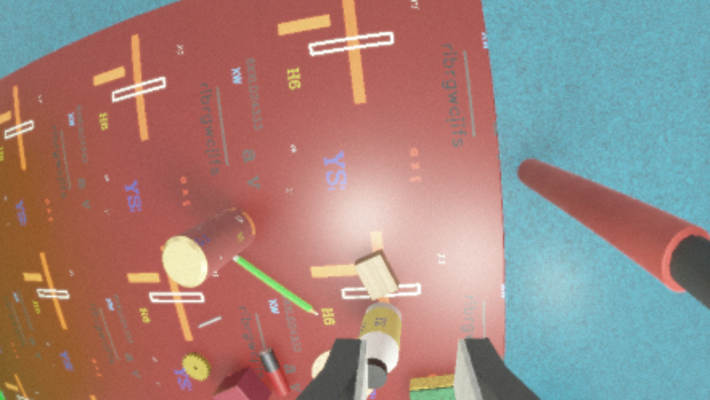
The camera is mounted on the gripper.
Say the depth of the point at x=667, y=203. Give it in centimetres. ~116.1 centimeters
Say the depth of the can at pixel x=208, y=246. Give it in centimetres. ~38.5 centimeters
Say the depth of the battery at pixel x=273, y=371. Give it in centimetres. ~51.8 centimeters
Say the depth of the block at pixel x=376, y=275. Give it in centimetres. ~46.5 centimeters
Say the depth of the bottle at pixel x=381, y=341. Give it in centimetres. ~40.6 centimeters
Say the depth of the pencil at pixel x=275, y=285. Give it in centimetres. ~50.4 centimeters
